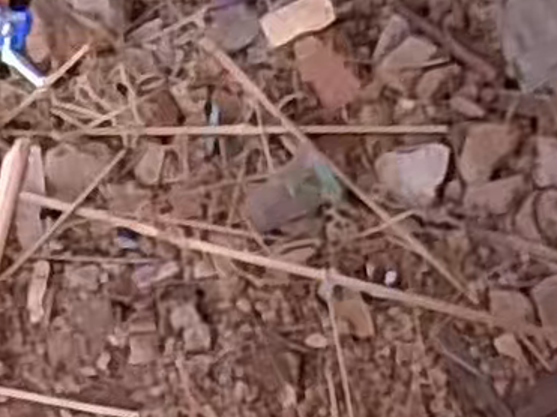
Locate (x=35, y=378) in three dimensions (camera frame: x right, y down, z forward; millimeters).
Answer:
(-224, 157, 968)

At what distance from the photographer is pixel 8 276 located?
1027 millimetres

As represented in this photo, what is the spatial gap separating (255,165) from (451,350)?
11.10 inches

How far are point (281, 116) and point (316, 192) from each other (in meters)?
0.09

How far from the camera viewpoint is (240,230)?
3.471 feet

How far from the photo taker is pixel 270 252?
41.50 inches

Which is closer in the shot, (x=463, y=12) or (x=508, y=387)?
(x=508, y=387)

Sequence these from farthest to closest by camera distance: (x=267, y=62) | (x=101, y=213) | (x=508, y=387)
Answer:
1. (x=267, y=62)
2. (x=101, y=213)
3. (x=508, y=387)

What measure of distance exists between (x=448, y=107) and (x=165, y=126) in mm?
302

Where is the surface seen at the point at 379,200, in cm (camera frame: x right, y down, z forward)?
(10.1, -0.8, 107.9)

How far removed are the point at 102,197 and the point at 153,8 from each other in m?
0.28

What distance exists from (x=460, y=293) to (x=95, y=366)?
0.35 m

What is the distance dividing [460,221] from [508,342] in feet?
0.47

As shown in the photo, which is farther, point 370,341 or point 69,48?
point 69,48

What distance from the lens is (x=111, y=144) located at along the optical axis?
1098mm

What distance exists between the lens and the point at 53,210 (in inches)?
41.79

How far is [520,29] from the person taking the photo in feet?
4.00

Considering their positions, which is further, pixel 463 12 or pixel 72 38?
pixel 463 12

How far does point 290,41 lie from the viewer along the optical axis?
3.788 feet

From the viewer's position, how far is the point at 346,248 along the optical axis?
41.82 inches

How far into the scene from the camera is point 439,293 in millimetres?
1024

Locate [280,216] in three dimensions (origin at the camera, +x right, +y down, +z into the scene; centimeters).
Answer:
(0.1, 0.8, 106.4)

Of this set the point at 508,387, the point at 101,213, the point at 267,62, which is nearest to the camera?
the point at 508,387
